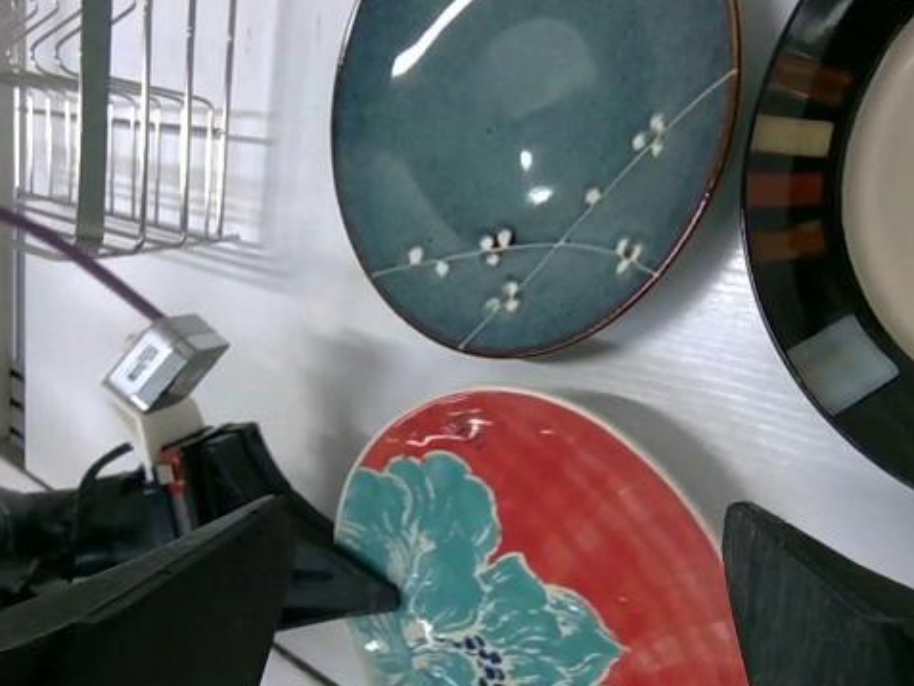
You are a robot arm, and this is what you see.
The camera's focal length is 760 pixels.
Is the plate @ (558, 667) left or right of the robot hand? Right
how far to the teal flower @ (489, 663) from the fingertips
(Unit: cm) Approx. 24.2 centimetres
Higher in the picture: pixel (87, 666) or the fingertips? The fingertips
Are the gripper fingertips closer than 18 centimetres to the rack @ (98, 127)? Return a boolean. False
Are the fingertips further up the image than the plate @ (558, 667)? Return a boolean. True
